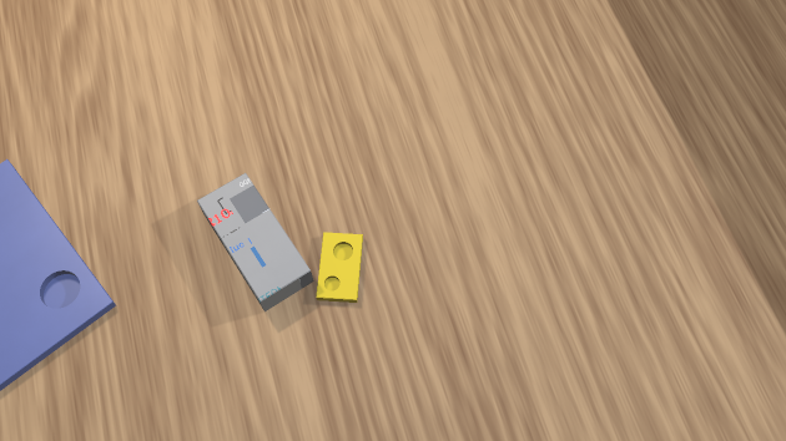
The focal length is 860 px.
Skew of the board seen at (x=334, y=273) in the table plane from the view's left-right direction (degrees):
86°
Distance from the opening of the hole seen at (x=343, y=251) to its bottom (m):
0.005 meters
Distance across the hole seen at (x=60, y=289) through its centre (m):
0.035 meters
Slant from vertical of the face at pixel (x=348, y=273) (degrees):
90°
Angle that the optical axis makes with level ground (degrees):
67°
